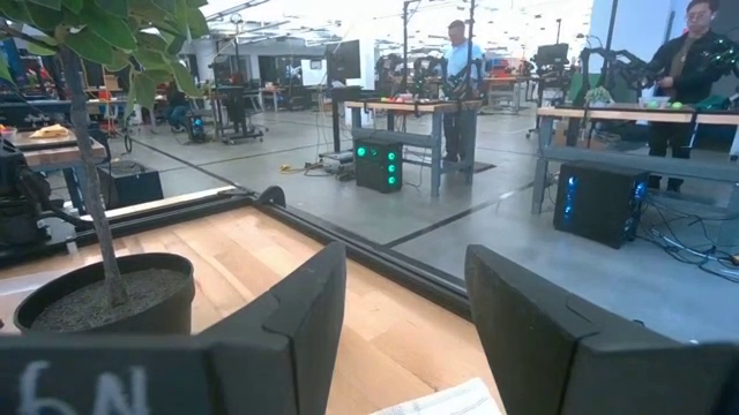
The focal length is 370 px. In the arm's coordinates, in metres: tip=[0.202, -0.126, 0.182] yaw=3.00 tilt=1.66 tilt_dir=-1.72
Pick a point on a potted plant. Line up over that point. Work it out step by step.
Potted plant: pixel (127, 294)
Spot straight below the gripper: below the picture
Offset right in the picture ~ -0.229 m
Offset up in the picture ~ 0.192 m
Picture right, in the arm's axes = (cos(yaw), sin(yaw)) = (cos(3.00), sin(3.00)) = (-0.990, 0.141)
Picture up, in the arm's axes = (-sin(yaw), cos(yaw)) = (-0.141, -0.990)
Move = offset right * picture right + offset up * picture up = -0.229 * (-0.990, 0.141) + 0.192 * (-0.141, -0.990) = (0.200, -0.222) m
Goal = tip + move = (0.202, -0.126) + (0.200, -0.222) = (0.402, -0.348) m
Length of the move = sqrt(0.200**2 + (-0.222)**2) = 0.299 m
Lined up before moving (within 0.02 m)? 0.299 >= 0.02, so no
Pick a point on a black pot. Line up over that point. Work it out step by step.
Black pot: pixel (163, 318)
Spot straight below the gripper: below the picture
Offset right in the picture ~ -0.181 m
Offset up in the picture ~ 0.160 m
Picture right, in the arm's axes = (cos(yaw), sin(yaw)) = (cos(3.00), sin(3.00)) = (-0.990, 0.141)
Picture up, in the arm's axes = (-sin(yaw), cos(yaw)) = (-0.141, -0.990)
Move = offset right * picture right + offset up * picture up = -0.181 * (-0.990, 0.141) + 0.160 * (-0.141, -0.990) = (0.157, -0.184) m
Goal = tip + move = (0.202, -0.126) + (0.157, -0.184) = (0.359, -0.310) m
Length of the move = sqrt(0.157**2 + (-0.184)**2) = 0.242 m
Lined up before moving (within 0.02 m)? 0.242 >= 0.02, so no
